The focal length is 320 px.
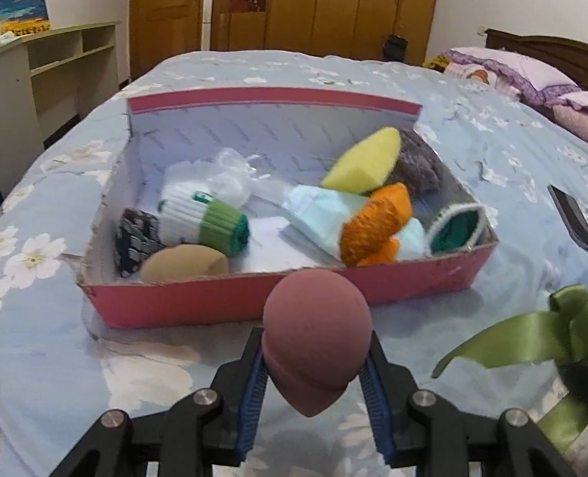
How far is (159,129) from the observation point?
250mm

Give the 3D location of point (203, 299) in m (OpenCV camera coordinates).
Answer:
(-0.050, 0.033, 0.164)

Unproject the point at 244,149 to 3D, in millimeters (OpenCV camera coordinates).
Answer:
(-47, -85, 287)

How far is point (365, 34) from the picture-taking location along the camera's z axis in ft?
8.167

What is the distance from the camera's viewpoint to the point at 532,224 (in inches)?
11.97

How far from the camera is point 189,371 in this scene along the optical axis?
0.158 m

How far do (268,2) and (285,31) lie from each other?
1.117 feet

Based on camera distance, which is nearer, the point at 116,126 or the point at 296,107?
the point at 296,107

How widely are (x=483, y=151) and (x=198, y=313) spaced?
512 millimetres

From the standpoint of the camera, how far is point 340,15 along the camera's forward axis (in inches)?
92.14

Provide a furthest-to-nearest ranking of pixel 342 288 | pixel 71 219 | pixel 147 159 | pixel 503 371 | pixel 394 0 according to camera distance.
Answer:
pixel 394 0, pixel 147 159, pixel 71 219, pixel 503 371, pixel 342 288

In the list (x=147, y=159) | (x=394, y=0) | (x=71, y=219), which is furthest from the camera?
(x=394, y=0)

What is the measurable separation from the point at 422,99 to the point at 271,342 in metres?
0.825

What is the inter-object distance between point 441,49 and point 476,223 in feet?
10.325

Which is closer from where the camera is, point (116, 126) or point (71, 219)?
point (71, 219)

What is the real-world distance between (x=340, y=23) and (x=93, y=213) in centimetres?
299.7

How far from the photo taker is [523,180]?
397mm

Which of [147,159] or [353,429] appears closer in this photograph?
[353,429]

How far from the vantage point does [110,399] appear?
13.5 cm

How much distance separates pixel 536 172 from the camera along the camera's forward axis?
18.05 inches

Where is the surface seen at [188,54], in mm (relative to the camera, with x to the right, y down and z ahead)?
(-465, -805, 1142)

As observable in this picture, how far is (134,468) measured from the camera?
0.186 ft

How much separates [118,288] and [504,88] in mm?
1572
